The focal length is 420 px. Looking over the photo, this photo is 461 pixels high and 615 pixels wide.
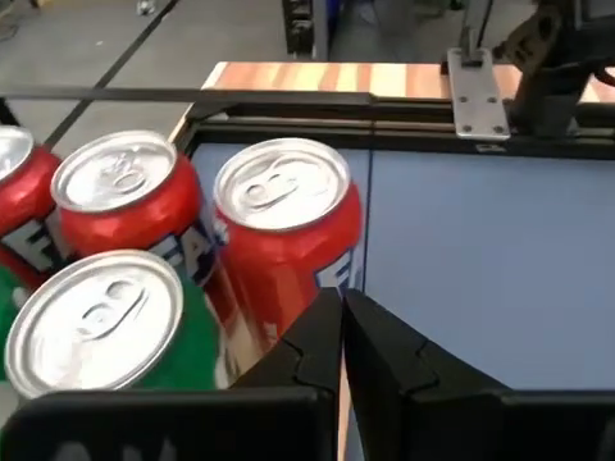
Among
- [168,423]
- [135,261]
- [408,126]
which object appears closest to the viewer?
[168,423]

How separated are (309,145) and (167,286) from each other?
0.288ft

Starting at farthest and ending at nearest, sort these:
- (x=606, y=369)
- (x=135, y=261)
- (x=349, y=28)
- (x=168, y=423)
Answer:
(x=349, y=28)
(x=606, y=369)
(x=135, y=261)
(x=168, y=423)

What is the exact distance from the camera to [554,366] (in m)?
0.275

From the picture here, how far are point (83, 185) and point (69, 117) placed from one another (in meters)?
2.186

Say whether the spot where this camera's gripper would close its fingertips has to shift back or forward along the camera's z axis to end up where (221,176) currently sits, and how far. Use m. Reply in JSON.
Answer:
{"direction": "forward", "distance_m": 0.065}

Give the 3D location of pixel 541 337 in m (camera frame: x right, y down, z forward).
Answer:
(0.163, 0.075, 0.290)

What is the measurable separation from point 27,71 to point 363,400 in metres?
3.055

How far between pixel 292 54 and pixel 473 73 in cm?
203.5

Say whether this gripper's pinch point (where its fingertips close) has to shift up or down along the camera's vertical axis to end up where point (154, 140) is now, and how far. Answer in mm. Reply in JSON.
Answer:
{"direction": "up", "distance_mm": 63}

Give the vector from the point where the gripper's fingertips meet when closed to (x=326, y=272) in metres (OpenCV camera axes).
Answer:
(-0.001, -0.003, 0.058)

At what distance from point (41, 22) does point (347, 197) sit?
3739 mm

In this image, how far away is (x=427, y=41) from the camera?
6.854ft

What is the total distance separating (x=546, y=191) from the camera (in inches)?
15.27

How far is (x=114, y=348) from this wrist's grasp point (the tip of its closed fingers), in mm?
70

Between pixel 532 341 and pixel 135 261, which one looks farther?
pixel 532 341

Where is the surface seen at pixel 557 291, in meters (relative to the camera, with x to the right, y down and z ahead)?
(0.190, 0.046, 0.315)

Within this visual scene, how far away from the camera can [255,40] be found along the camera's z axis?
248.2cm

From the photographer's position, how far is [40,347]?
0.123 metres

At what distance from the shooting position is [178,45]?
8.282 ft

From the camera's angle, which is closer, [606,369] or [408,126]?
[606,369]

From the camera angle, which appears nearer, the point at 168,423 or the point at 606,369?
the point at 168,423

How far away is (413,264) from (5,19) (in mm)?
3964

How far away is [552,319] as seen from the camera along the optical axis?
0.298 metres

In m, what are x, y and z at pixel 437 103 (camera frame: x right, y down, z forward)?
(0.147, -0.145, 0.473)

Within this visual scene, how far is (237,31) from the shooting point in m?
2.590

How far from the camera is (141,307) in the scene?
0.434ft
